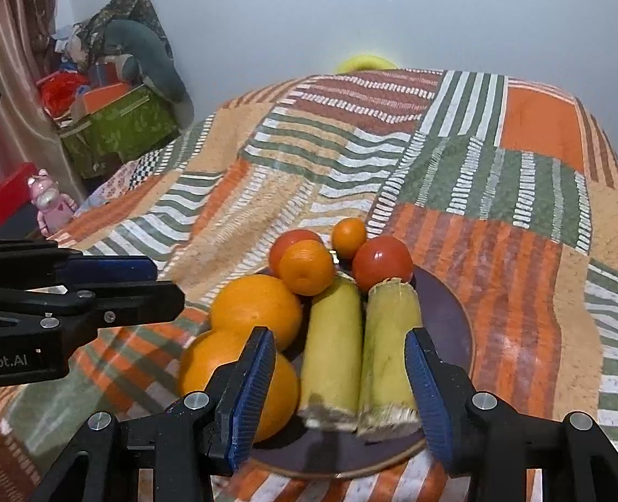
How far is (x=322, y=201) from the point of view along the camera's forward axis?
0.362 m

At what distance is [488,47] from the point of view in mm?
848

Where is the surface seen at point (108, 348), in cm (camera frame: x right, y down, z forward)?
(-18.4, 8.7, 25.9)

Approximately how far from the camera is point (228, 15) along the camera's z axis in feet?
3.590

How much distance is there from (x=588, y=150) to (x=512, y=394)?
354 millimetres

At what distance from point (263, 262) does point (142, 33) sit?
1449 mm

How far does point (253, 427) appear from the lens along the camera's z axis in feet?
0.273

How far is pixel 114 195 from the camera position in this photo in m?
0.904

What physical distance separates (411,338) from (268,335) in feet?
0.162

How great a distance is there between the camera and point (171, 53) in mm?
1284

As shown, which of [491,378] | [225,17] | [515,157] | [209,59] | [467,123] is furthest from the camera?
[209,59]

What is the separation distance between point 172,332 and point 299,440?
0.148 metres

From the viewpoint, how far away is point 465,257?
265 mm

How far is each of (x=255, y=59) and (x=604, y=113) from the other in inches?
53.66

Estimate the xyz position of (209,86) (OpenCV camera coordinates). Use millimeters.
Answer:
(-464, -747, 1368)

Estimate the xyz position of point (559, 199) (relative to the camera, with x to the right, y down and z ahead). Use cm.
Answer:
(24.5, -5.3, 26.3)

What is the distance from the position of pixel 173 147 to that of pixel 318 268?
426 mm

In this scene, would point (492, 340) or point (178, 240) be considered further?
point (178, 240)

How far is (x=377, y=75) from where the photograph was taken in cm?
47.2

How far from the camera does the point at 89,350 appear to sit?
0.261m

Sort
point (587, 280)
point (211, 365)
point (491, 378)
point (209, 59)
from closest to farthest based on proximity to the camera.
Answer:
1. point (211, 365)
2. point (491, 378)
3. point (587, 280)
4. point (209, 59)

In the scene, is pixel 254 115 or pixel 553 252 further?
pixel 254 115

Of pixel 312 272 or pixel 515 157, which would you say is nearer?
pixel 312 272
